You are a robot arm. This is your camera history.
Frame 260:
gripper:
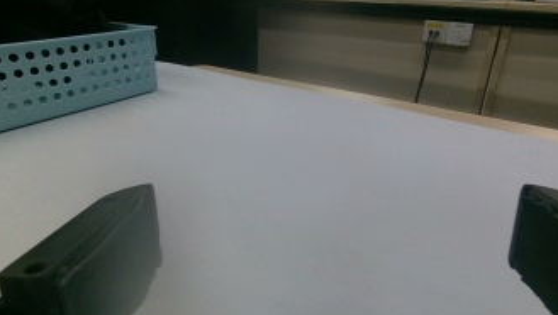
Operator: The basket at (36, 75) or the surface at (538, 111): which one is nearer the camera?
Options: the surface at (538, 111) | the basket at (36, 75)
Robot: the basket at (36, 75)
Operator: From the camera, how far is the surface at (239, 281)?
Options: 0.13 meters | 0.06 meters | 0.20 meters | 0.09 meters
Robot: 0.20 meters
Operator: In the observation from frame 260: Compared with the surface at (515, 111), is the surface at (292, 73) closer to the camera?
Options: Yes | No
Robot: No
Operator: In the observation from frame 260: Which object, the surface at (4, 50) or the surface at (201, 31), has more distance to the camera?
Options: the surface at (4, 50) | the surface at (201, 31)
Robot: the surface at (201, 31)
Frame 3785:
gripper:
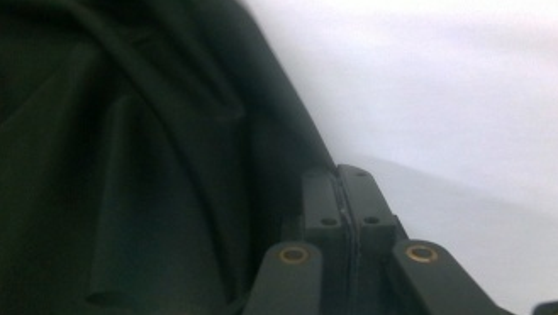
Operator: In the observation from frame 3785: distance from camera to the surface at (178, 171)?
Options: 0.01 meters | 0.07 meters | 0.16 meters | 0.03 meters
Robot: 0.16 meters
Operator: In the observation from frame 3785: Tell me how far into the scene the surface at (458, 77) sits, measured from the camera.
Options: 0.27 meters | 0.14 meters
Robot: 0.14 meters
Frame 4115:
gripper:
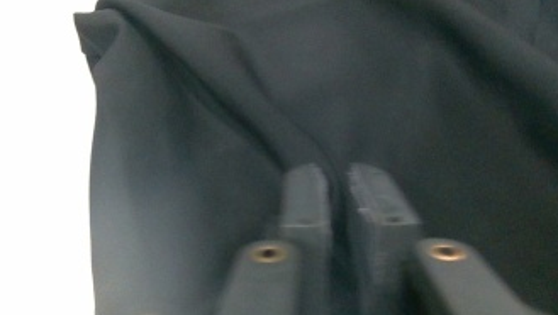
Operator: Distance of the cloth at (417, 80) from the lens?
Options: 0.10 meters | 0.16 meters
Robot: 0.16 meters
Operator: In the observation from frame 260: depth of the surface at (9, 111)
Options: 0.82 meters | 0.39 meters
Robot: 0.39 meters
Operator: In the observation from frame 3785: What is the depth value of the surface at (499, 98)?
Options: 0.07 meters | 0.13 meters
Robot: 0.13 meters
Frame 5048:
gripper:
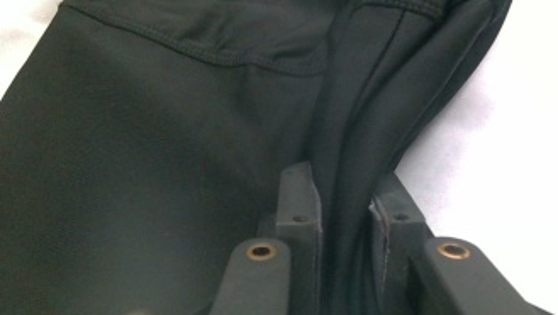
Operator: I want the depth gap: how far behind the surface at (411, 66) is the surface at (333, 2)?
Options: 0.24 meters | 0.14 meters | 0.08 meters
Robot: 0.08 meters
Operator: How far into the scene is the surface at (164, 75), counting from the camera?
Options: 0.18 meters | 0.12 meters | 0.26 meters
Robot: 0.18 meters
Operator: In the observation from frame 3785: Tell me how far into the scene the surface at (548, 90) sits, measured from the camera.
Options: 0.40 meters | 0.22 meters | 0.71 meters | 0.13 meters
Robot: 0.13 meters
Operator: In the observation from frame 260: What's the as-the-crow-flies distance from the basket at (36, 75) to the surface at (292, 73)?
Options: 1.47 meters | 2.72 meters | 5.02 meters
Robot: 1.47 meters
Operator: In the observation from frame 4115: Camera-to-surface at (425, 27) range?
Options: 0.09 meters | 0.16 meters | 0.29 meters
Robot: 0.16 meters
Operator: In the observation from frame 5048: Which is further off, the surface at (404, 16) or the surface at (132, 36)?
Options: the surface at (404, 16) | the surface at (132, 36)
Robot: the surface at (132, 36)
